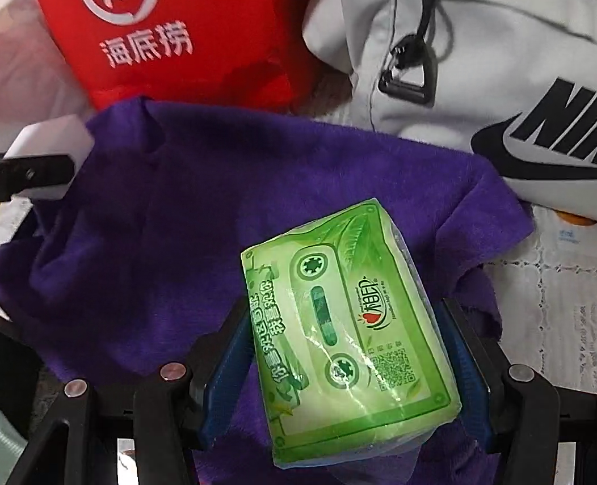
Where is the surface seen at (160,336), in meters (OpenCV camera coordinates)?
(-0.083, 0.056, 0.191)

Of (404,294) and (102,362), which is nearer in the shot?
(404,294)

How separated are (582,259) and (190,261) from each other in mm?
252

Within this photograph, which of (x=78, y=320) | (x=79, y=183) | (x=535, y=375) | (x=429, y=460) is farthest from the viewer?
(x=79, y=183)

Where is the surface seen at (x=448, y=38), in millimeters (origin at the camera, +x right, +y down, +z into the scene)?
(73, -104, 143)

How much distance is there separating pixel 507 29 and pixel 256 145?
0.18 m

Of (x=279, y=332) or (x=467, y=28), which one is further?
(x=467, y=28)

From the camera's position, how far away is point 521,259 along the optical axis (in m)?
0.18

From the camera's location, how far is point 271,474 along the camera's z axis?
0.436 ft

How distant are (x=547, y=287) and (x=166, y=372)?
0.20 meters

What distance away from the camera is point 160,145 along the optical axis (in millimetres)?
270

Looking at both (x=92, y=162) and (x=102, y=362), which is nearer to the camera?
(x=102, y=362)

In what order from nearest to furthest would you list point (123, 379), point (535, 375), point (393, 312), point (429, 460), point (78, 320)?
point (535, 375)
point (393, 312)
point (429, 460)
point (123, 379)
point (78, 320)

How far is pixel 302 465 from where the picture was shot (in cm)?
8.6

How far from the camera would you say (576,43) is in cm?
10.8

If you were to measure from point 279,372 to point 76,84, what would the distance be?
36.8 cm

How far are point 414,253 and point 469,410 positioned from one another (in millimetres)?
118

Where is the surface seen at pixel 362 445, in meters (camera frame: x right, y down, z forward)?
(0.015, 0.053, 0.078)

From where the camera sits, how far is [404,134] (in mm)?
200

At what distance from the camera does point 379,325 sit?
0.296 feet

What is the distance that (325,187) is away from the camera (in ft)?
0.73

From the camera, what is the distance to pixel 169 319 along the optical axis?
0.20 metres

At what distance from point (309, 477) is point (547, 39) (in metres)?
0.23
